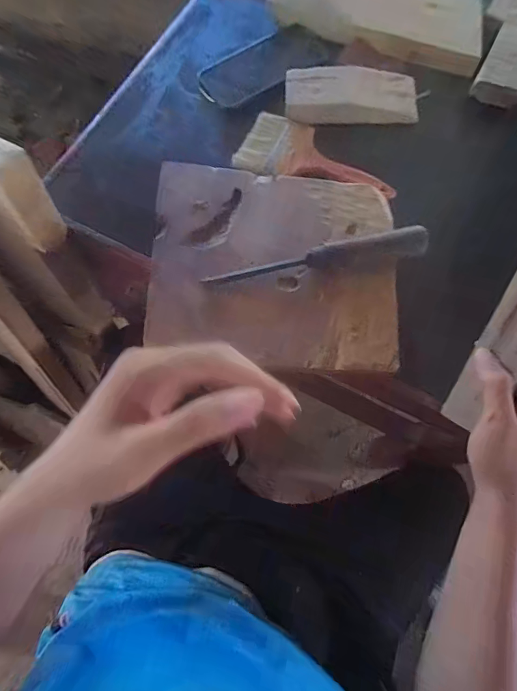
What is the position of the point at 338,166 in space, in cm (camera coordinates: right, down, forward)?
(9.4, -21.0, 44.9)

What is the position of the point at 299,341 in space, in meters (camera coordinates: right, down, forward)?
(0.042, -0.003, 0.382)

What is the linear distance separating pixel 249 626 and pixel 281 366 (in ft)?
0.802

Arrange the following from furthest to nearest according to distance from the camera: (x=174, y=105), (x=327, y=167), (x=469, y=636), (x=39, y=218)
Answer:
1. (x=174, y=105)
2. (x=327, y=167)
3. (x=39, y=218)
4. (x=469, y=636)

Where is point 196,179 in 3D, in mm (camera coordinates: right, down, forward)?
(-69, -185, 431)

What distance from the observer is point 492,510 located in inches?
12.34

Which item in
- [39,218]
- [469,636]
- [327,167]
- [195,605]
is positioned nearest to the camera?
[469,636]

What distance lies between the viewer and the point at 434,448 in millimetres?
533

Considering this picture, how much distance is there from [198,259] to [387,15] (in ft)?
1.367

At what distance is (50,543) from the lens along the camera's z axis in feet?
0.825

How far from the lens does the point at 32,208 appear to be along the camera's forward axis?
0.389 meters

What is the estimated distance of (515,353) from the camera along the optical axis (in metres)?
0.304

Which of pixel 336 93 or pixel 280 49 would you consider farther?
pixel 280 49

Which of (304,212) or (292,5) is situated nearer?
(304,212)

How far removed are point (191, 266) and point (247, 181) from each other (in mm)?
124

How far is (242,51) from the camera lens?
52.2 cm

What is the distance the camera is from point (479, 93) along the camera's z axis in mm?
477

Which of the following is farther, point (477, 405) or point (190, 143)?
point (190, 143)

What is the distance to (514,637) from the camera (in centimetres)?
30.7

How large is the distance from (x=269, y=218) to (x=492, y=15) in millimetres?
422

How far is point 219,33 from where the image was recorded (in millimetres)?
531

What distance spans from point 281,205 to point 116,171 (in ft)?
0.700

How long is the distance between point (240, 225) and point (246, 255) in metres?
0.037
